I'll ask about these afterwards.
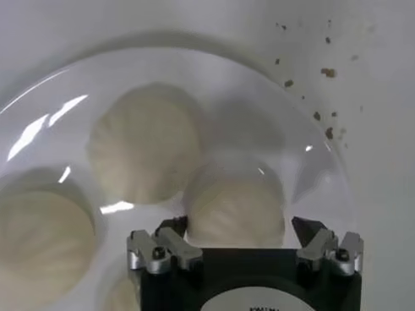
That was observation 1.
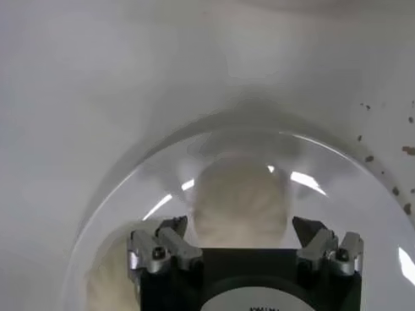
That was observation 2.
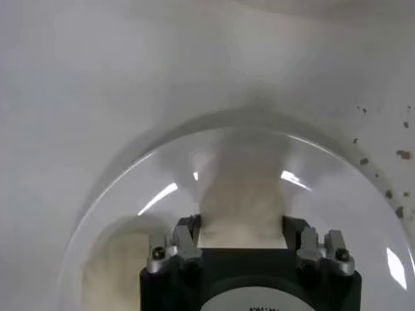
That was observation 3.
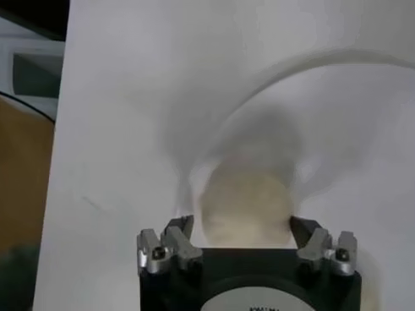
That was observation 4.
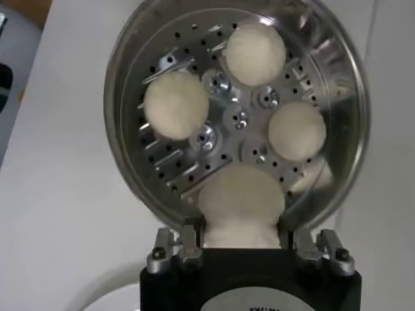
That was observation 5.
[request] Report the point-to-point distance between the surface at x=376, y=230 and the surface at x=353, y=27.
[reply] Somewhere around 43.5 cm.
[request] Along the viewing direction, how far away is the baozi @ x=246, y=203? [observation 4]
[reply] Depth: 24.3 cm.
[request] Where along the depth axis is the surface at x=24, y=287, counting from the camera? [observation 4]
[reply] 82.3 cm, roughly.
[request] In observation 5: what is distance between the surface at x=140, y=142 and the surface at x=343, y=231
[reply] Around 43.9 cm, point to point.
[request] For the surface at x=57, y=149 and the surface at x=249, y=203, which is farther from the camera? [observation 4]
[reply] the surface at x=57, y=149
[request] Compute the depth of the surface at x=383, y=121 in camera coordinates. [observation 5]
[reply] It's about 56.6 cm away.
